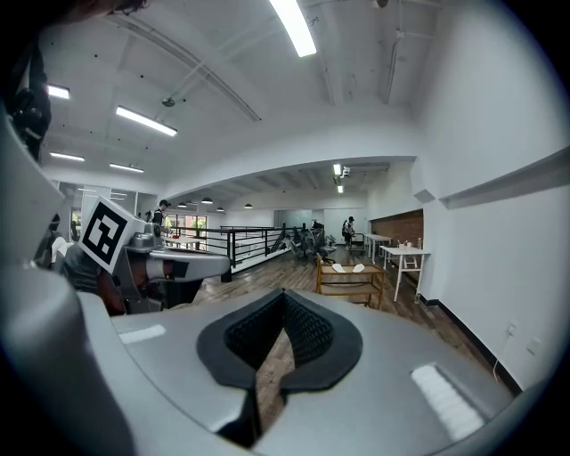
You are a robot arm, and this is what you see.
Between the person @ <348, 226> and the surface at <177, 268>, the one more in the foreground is the surface at <177, 268>.
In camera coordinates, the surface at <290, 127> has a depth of 2.20 m.
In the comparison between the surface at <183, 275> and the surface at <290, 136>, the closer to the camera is the surface at <183, 275>.
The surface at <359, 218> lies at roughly 5.32 m from the camera.
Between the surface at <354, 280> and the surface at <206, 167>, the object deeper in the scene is the surface at <206, 167>.
